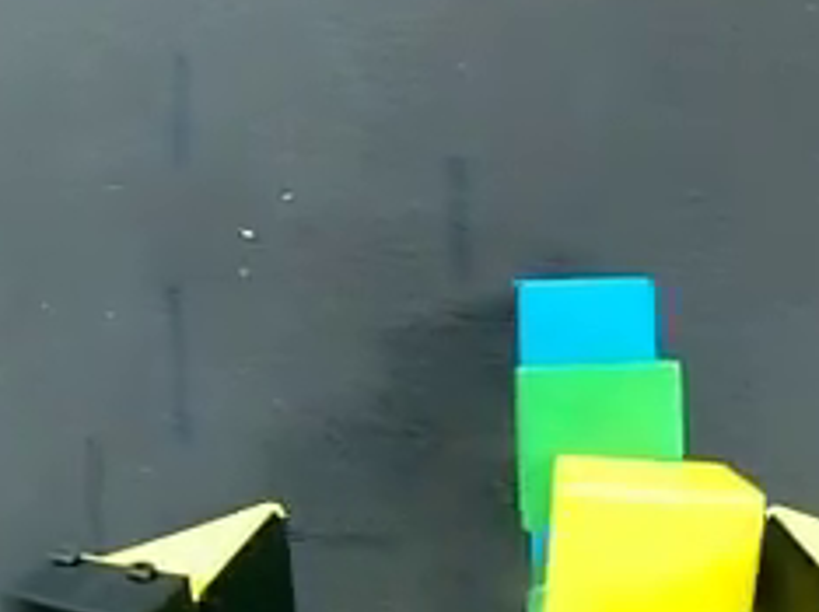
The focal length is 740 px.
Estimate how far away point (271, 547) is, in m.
0.11
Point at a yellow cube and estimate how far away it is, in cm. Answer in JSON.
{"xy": [652, 543], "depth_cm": 9.8}
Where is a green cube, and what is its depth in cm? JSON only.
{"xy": [575, 407], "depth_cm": 13.1}
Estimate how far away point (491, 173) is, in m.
0.20
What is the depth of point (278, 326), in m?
0.19
